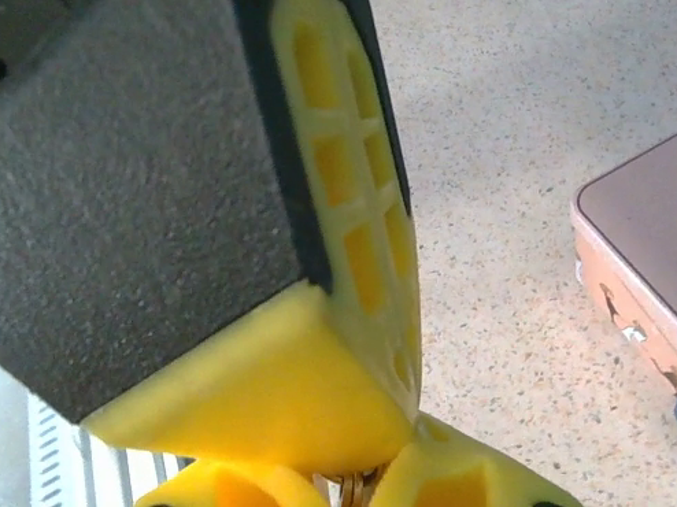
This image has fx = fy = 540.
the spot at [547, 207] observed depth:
39.4 cm
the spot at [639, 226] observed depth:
27.6 cm
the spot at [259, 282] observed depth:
4.7 cm
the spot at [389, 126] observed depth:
8.7 cm
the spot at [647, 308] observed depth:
27.3 cm
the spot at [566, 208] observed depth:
38.9 cm
